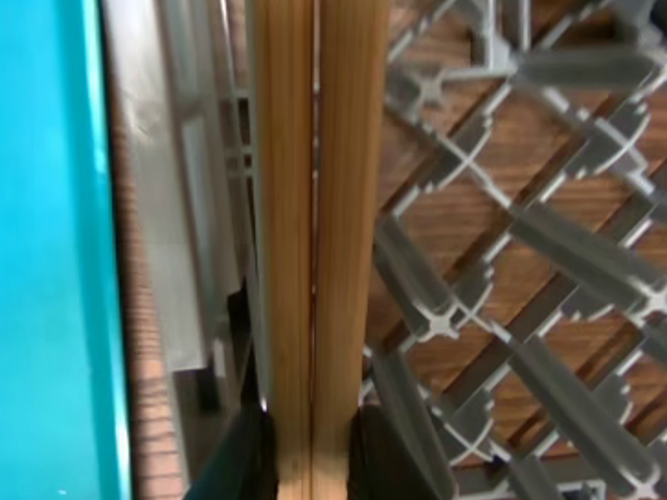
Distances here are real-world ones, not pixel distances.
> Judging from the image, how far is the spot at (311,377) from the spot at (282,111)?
39 millimetres.
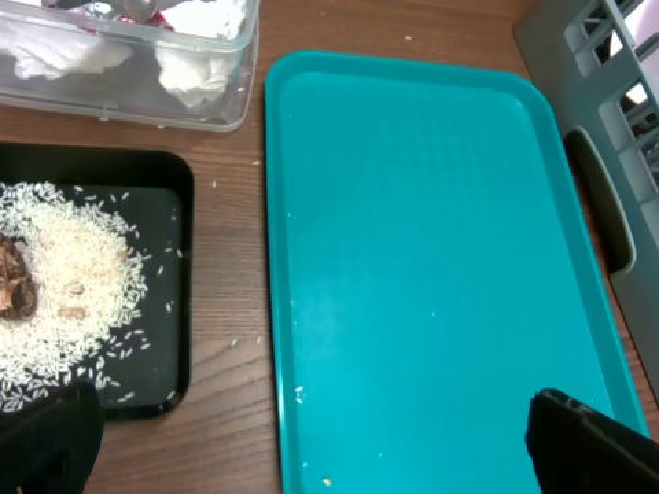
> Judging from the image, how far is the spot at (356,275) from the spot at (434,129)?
177 millimetres.
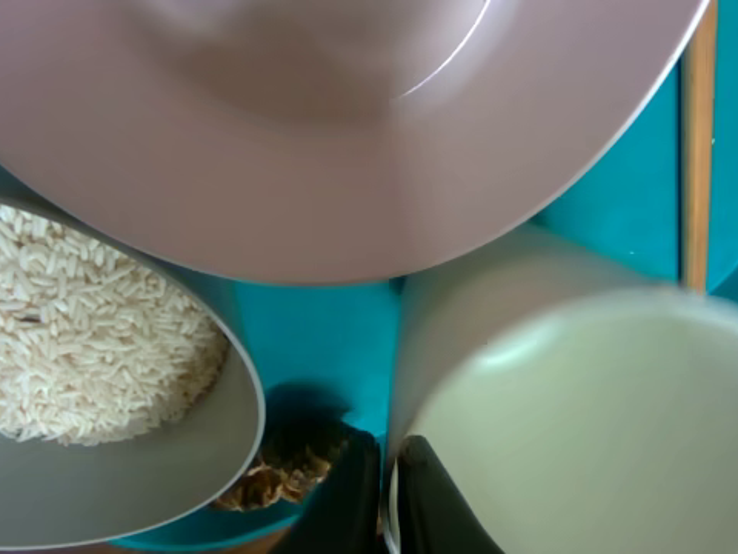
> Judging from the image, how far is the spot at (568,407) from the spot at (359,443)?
77 millimetres.
